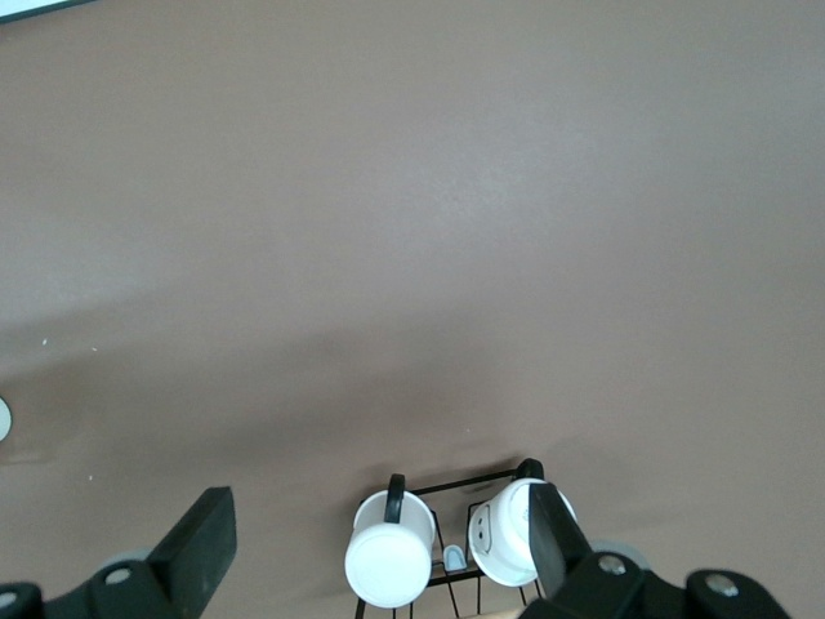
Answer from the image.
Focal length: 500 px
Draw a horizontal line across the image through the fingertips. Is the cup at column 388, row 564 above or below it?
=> Below.
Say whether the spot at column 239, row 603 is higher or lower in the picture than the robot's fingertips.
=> Lower.
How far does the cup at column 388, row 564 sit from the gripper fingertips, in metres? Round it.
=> 0.39 metres.
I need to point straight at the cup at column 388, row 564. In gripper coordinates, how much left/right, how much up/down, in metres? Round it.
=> 0.01 metres to the left, 0.23 metres down.
